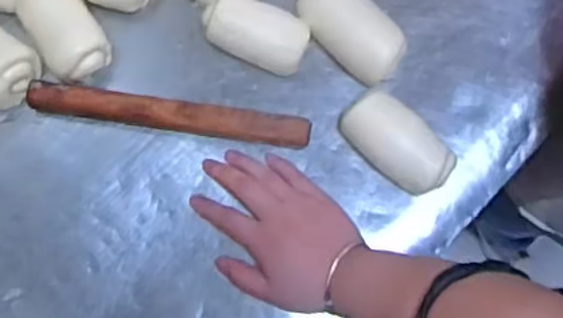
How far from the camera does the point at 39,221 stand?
63.6 centimetres

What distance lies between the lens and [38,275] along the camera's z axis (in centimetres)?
62.4

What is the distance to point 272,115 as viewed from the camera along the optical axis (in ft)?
2.083

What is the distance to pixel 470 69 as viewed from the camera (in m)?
0.676

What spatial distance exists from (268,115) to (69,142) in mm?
176

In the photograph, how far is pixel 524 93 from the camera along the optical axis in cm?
67.2

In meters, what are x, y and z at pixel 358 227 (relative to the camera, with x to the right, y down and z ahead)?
(0.065, 0.057, 0.637)

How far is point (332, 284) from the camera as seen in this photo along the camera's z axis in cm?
58.3

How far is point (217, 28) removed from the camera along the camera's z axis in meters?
0.636

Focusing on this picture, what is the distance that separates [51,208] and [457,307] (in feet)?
1.167

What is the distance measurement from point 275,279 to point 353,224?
86mm

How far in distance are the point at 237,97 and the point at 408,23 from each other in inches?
6.77

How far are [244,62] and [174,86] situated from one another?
66mm

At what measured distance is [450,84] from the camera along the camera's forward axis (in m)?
0.673

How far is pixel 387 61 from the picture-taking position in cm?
64.4

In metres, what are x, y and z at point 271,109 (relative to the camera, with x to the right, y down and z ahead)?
(-0.009, -0.044, 0.660)

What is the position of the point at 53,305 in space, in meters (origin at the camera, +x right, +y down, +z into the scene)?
(-0.188, 0.120, 0.620)

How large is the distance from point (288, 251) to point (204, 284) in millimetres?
84
